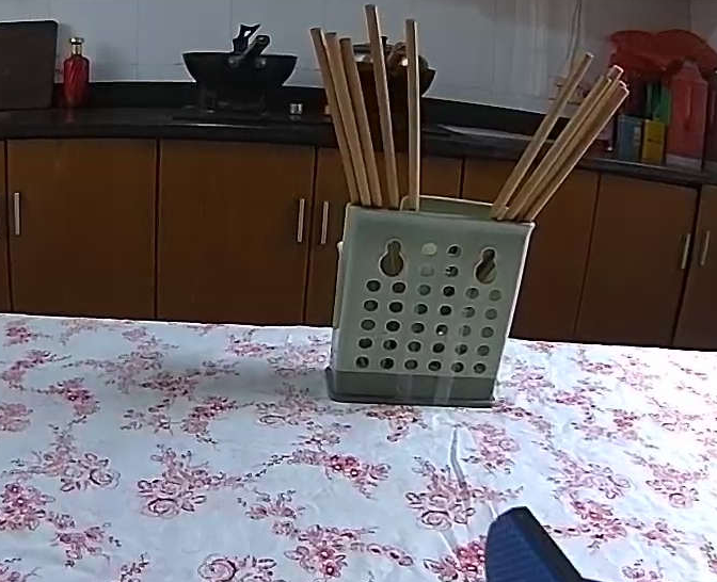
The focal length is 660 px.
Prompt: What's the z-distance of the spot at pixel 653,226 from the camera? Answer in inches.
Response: 71.7 inches

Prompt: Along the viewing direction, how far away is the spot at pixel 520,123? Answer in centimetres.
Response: 225.0 centimetres

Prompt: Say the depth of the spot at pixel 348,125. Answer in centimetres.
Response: 39.5 centimetres

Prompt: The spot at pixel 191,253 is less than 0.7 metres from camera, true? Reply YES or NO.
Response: NO

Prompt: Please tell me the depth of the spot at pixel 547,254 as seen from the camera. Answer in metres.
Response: 1.778 metres

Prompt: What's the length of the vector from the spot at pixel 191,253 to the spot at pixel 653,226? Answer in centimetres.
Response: 132.2 centimetres

